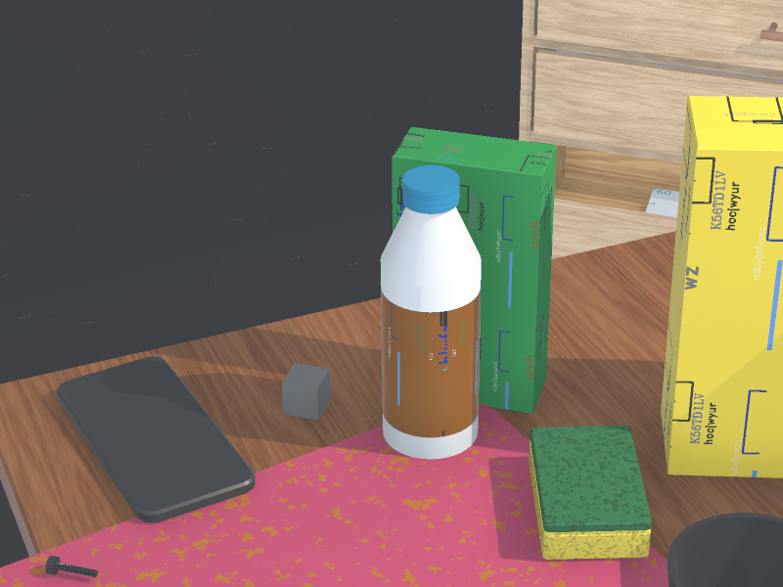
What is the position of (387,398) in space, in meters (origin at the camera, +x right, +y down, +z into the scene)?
(-0.002, 0.059, 1.016)

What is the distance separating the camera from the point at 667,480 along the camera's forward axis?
3.294 feet

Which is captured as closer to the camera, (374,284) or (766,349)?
(766,349)

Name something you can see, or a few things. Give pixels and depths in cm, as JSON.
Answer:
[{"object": "sponge", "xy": [588, 493], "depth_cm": 95.2}, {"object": "bottle", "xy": [430, 321], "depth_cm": 97.1}]

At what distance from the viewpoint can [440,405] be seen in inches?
39.41

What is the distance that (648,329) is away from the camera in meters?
1.13

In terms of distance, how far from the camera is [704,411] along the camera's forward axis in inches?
38.72

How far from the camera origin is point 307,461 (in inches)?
40.13

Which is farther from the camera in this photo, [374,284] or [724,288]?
[374,284]

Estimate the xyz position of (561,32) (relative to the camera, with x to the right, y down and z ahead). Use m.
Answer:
(0.206, -0.316, 2.200)

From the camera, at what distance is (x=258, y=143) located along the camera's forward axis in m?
2.87

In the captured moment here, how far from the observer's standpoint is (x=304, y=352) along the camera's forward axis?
1.11 meters

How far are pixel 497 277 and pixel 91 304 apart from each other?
5.012 feet

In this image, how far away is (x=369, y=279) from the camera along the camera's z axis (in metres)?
2.52

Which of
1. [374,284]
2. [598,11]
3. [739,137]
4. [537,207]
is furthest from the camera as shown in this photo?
[374,284]

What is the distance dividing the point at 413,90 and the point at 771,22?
1011mm

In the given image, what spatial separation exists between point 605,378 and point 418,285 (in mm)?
181

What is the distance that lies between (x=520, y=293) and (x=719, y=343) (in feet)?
0.39
